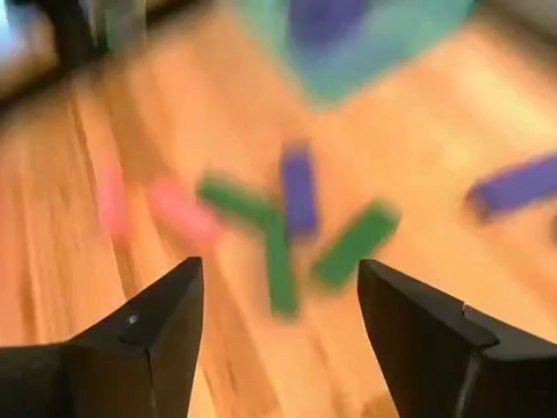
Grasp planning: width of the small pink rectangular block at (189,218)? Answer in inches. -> Around 1.4 inches across.
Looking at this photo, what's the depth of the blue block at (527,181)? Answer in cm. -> I'd say 25.5 centimetres.
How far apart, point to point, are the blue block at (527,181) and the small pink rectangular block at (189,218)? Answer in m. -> ~0.254 metres
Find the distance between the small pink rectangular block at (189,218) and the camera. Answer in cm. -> Somewhere near 32.6 centimetres.
